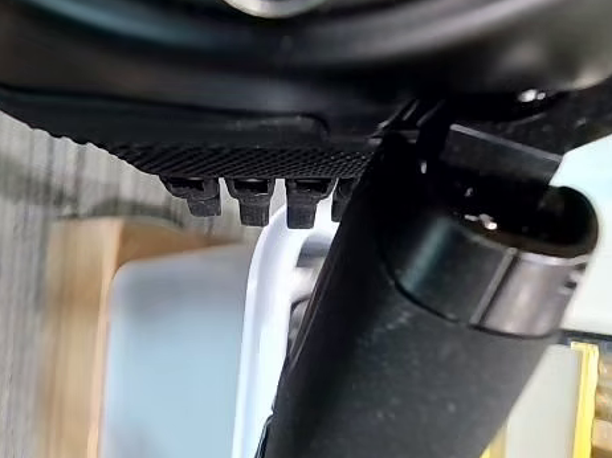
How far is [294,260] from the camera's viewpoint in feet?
0.898

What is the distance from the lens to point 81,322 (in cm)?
48.8

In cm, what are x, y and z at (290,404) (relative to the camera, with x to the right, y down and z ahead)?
(-0.3, 3.6, 8.2)

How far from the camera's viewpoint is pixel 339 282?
7.1cm

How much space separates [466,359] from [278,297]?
215 millimetres

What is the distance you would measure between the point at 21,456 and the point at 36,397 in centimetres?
7.9

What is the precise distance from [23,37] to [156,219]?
0.681 meters

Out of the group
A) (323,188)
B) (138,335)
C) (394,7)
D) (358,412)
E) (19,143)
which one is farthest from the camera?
(19,143)

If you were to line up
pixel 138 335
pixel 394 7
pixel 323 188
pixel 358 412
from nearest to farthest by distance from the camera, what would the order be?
pixel 394 7 < pixel 358 412 < pixel 323 188 < pixel 138 335

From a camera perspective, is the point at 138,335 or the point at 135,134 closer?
the point at 135,134

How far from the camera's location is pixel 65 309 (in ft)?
1.695

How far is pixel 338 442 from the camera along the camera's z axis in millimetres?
76

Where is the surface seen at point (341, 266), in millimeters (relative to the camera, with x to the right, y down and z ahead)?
(6, 7, 71)

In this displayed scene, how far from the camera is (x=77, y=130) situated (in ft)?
0.212

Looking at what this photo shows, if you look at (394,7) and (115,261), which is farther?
(115,261)

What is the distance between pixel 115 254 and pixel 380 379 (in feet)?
1.558

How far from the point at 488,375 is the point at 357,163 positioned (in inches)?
1.86

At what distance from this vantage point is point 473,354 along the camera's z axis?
6.4cm

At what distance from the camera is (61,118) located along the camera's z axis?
0.199 feet

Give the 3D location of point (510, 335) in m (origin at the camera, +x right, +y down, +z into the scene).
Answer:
(0.031, 0.016, 0.063)

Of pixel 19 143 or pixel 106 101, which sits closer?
pixel 106 101

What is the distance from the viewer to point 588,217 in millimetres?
63

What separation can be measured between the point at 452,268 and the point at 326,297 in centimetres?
2.4
